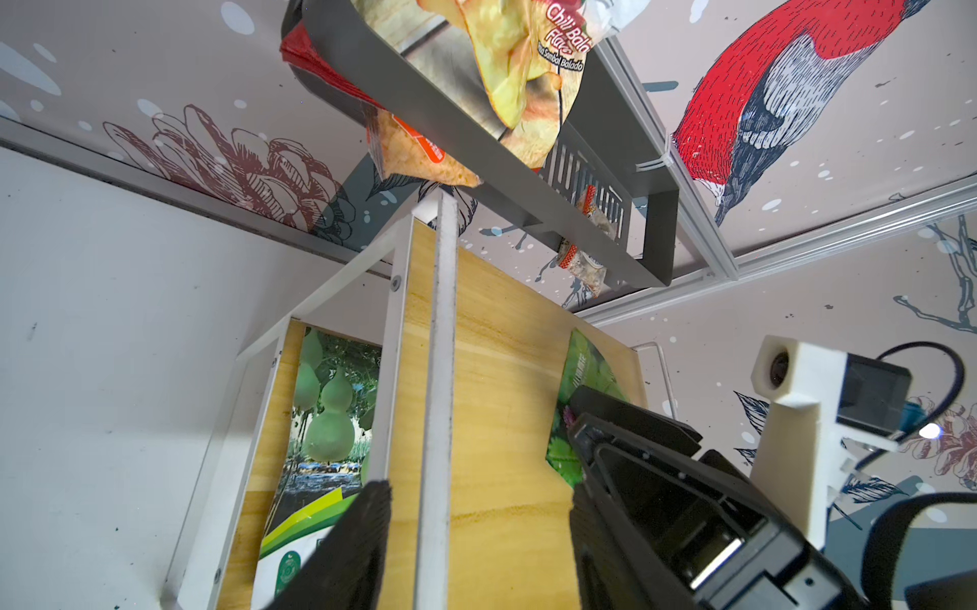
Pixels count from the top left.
The gripper-frame move from the fingertips to the white side rail seen at (441, 368) is 2 cm to the left, 1 cm up and 4 cm forward.
